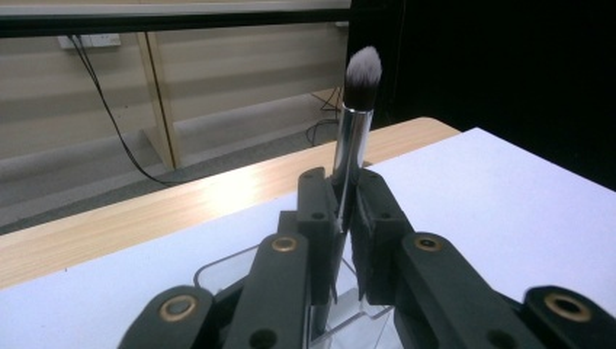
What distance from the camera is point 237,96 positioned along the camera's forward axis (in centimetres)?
149.9

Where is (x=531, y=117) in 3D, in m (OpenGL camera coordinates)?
(0.672, 0.174, -0.946)

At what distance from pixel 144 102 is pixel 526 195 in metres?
1.31

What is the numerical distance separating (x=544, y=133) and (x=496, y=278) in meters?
0.85

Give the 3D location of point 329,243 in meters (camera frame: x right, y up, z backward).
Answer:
(0.005, -0.017, -0.077)

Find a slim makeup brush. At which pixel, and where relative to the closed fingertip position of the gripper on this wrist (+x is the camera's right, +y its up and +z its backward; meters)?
(353,137), offset (0.002, 0.017, 0.031)

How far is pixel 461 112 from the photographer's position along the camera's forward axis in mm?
1158

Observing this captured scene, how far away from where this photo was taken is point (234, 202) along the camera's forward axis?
381mm

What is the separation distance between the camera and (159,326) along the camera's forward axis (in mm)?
51

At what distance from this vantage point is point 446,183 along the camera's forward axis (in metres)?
0.41

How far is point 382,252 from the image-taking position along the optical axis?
0.252 feet

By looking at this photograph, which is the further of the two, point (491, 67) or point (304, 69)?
point (304, 69)

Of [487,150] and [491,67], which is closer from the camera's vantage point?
[487,150]

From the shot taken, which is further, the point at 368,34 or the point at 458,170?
the point at 368,34

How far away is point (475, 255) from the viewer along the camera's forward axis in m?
0.31

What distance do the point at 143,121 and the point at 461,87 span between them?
4.089 ft

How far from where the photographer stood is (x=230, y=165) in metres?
1.61

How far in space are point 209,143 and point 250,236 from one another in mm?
1458
